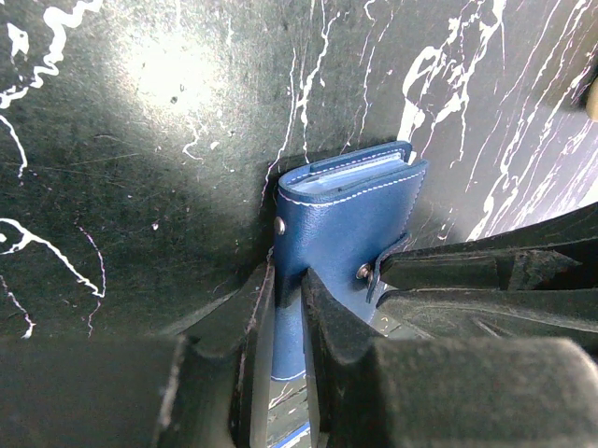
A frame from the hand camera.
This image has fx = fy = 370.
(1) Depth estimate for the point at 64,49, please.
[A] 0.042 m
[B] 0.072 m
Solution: B
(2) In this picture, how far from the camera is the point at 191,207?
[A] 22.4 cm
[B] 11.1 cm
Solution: B
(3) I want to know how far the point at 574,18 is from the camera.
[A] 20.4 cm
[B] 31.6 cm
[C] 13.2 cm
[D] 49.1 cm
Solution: A
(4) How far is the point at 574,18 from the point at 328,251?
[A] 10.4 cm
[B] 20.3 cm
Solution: B
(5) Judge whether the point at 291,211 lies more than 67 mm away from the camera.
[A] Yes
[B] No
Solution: A
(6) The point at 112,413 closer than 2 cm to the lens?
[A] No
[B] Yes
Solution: A
